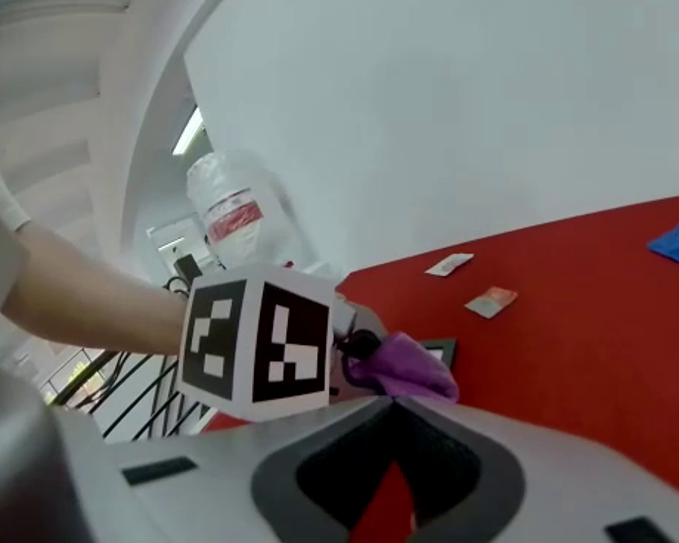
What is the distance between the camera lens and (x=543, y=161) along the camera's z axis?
382 mm

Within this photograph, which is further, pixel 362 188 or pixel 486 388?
pixel 362 188

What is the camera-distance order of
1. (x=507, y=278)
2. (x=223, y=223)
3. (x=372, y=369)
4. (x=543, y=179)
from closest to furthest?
1. (x=372, y=369)
2. (x=507, y=278)
3. (x=543, y=179)
4. (x=223, y=223)

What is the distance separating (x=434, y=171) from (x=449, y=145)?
8.2 cm

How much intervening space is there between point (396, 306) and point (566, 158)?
570mm

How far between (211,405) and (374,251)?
70.0 centimetres

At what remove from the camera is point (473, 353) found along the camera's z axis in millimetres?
238

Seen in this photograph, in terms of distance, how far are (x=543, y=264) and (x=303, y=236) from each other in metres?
0.79

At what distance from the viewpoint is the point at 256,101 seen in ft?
2.43

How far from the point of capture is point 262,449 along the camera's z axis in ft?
0.19

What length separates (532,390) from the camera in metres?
0.15

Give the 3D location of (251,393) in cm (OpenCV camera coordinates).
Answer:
(-3.8, 4.9, 8.5)

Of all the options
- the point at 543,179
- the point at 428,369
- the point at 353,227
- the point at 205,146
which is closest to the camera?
the point at 428,369

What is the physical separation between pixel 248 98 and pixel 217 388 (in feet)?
3.35

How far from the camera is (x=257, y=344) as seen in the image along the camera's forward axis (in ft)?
0.30

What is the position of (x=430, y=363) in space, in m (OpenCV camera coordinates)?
(0.083, 0.087, 0.187)

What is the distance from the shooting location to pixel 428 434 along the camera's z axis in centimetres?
6.8

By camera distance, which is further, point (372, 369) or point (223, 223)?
point (223, 223)

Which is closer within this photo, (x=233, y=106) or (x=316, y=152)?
(x=316, y=152)

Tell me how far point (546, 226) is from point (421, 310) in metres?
0.42

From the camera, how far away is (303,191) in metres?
0.80

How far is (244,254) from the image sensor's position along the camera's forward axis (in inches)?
26.67

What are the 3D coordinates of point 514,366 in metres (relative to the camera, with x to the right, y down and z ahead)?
(0.190, 0.106, 0.185)
